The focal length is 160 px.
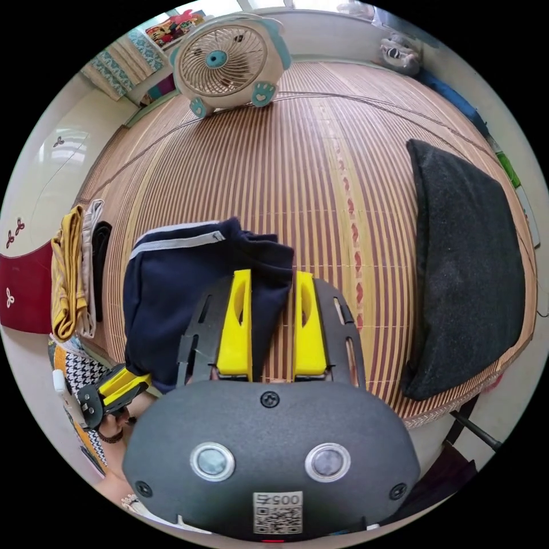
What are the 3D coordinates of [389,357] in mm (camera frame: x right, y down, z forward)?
(150, 105, 164)

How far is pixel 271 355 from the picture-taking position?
194mm

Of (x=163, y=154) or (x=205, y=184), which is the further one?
(x=163, y=154)

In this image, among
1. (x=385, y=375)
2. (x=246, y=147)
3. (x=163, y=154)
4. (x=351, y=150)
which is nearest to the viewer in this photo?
(x=385, y=375)

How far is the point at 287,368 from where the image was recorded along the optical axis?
185mm

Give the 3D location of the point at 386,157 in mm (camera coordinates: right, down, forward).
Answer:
(192, -210, 191)

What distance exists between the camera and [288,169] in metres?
0.224

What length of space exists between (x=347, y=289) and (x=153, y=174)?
1.683 ft

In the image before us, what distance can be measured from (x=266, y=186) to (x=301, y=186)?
0.055m

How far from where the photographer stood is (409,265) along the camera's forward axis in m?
0.171

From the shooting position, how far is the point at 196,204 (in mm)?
248

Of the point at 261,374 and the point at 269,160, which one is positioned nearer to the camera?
the point at 261,374

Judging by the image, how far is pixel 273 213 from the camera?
0.719ft

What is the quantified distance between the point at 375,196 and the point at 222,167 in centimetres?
26.9

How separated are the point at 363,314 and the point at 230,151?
14.63 inches

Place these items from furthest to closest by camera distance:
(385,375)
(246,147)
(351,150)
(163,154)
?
1. (163,154)
2. (246,147)
3. (351,150)
4. (385,375)

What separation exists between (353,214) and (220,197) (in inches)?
8.35

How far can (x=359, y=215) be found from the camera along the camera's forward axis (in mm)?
195

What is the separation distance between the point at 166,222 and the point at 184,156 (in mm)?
185

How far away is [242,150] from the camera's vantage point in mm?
252

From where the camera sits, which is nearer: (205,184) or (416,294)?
(416,294)

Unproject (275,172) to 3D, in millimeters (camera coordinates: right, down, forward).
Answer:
(-1, -170, 227)

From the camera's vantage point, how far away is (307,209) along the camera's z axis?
210 mm
